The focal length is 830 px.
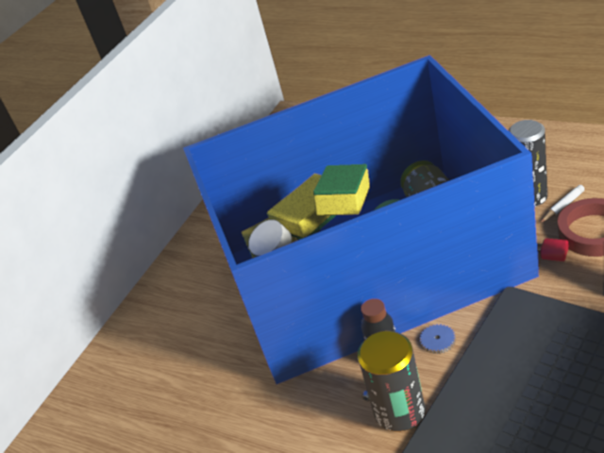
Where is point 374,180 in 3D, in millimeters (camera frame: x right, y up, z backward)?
(118, 75, -1365)

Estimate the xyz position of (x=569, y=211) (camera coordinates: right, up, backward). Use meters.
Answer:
(0.395, 0.022, -1.227)

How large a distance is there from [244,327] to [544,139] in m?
0.52

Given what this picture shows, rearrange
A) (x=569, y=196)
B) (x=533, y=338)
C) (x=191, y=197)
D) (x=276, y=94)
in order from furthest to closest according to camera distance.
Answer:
1. (x=276, y=94)
2. (x=191, y=197)
3. (x=569, y=196)
4. (x=533, y=338)

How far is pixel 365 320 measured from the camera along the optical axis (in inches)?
42.06

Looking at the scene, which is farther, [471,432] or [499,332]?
[499,332]

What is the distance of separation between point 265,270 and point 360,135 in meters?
0.38

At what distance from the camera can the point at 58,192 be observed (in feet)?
3.88

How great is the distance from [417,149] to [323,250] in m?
0.40

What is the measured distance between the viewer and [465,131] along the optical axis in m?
1.22

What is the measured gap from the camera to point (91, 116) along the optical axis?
1.22 m

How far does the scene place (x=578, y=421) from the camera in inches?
38.49

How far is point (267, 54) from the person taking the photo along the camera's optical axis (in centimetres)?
162.4

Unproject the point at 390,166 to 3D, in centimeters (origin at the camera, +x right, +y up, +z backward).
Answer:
(14.4, 9.8, -135.8)

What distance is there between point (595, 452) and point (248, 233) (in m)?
0.55

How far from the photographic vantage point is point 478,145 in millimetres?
1191

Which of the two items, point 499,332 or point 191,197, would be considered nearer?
point 499,332

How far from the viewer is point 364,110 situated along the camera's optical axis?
1.28 metres

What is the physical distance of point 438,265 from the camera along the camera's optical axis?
1102 millimetres

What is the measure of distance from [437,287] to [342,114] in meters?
0.32

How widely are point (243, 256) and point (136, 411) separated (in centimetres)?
31.4

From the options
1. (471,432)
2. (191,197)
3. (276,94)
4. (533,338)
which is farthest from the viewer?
(276,94)
